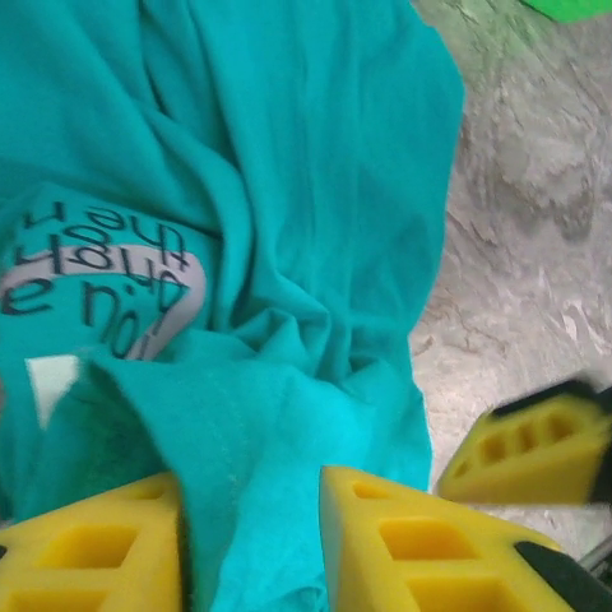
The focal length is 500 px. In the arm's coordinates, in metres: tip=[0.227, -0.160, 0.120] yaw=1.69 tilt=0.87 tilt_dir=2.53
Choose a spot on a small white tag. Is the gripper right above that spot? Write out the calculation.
Small white tag: pixel (52, 383)
Where the gripper would land: (67, 443)
Error right in the picture ≈ -0.023 m
Error up in the picture ≈ 0.020 m
Picture right, in the arm's axes = (cos(yaw), sin(yaw)) = (cos(1.69), sin(1.69)) = (-0.119, 0.993)
Picture up, in the arm's axes = (-sin(yaw), cos(yaw)) = (-0.993, -0.119)
Move = error right × picture right + error up × picture up = -0.023 × (-0.119, 0.993) + 0.020 × (-0.993, -0.119) = (-0.017, -0.025) m
New position = tip + move = (0.227, -0.160) + (-0.017, -0.025) = (0.210, -0.185) m
Distance to move = √((-0.017)² + (-0.025)²) = 0.030 m
Lined up (within 0.02 m)? 0.030 ≥ 0.02, so no
